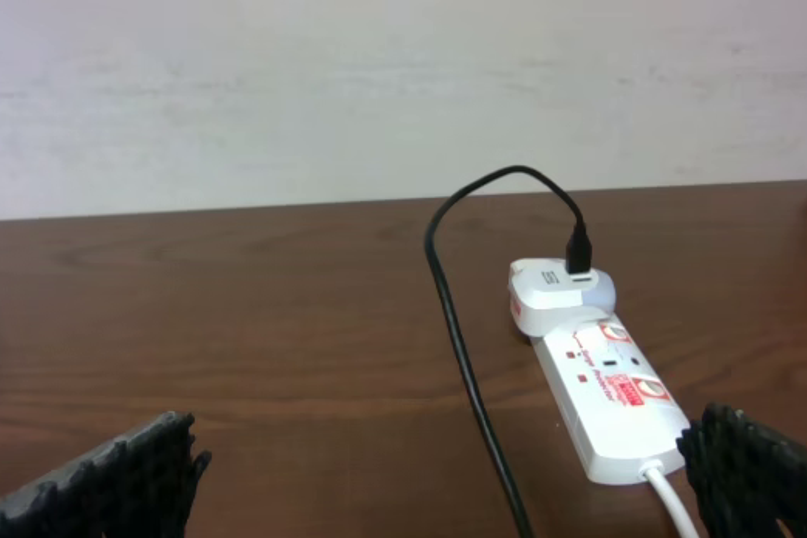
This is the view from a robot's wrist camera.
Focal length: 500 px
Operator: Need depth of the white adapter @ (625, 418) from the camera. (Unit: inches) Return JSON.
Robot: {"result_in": 11.0}
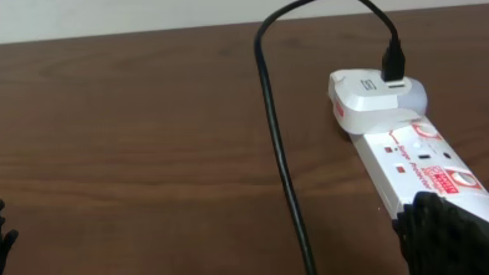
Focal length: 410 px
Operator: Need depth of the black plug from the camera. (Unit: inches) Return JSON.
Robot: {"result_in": 13.0}
